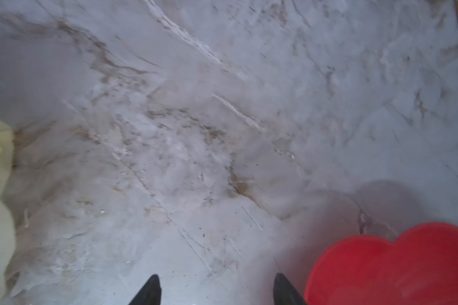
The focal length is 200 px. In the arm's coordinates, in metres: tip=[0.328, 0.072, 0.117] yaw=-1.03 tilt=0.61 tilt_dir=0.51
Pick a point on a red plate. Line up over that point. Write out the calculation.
Red plate: pixel (413, 293)
Where the gripper would land: (216, 243)
Gap right in the picture ≈ 0.194 m
Gap up in the picture ≈ -0.043 m
Picture right, in the arm's axes = (cos(yaw), sin(yaw)) = (cos(-1.03), sin(-1.03)) = (0.515, -0.857)
Picture up, in the arm's axes = (-sin(yaw), cos(yaw)) = (0.857, 0.515)
Move = gap right × picture right + gap up × picture up = 0.194 × (0.515, -0.857) + (-0.043) × (0.857, 0.515) = (0.063, -0.188) m
Goal = tip + move = (0.328, 0.072) + (0.063, -0.188) = (0.391, -0.116) m
Length of the move = √(0.063² + (-0.188)²) = 0.198 m
Already lined up (within 0.02 m)? 0.198 ≥ 0.02, so no
